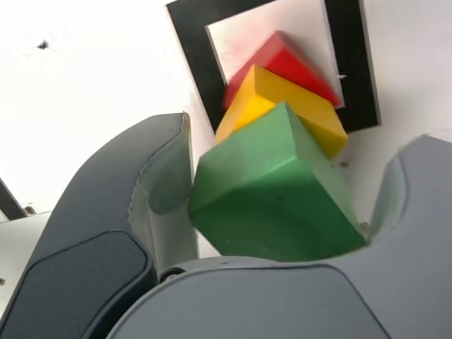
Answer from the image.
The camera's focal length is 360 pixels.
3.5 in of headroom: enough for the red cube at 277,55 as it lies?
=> yes
